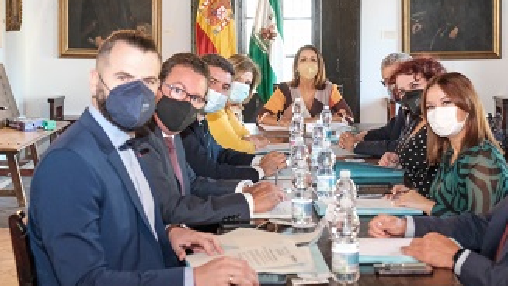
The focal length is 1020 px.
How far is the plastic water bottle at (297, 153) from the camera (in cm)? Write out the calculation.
Endpoints: (297, 135), (298, 168)
Physical size: about 17.9 cm
Apparent size = sqrt((298 - 297)^2 + (168 - 135)^2) = 33 px
Depth = focal length * physical size / apparent size = 1020 * 17.9 / 33 = 553.3 cm
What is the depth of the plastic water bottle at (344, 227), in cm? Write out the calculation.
Endpoints: (346, 170), (345, 284)
Physical size: about 37.2 cm
Apparent size = sqrt((346 - 345)^2 + (284 - 170)^2) = 114 px
Depth = focal length * physical size / apparent size = 1020 * 37.2 / 114 = 332.8 cm
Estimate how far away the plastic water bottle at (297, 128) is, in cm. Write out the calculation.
Endpoints: (296, 114), (296, 144)
Physical size: about 20.8 cm
Apparent size = 144 - 114 = 30 px
Depth = focal length * physical size / apparent size = 1020 * 20.8 / 30 = 707.2 cm
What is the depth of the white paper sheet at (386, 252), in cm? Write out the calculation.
Endpoints: (359, 261), (414, 259)
Physical size: about 18.5 cm
Apparent size = sqrt((414 - 359)^2 + (261 - 259)^2) = 55 px
Depth = focal length * physical size / apparent size = 1020 * 18.5 / 55 = 343.1 cm
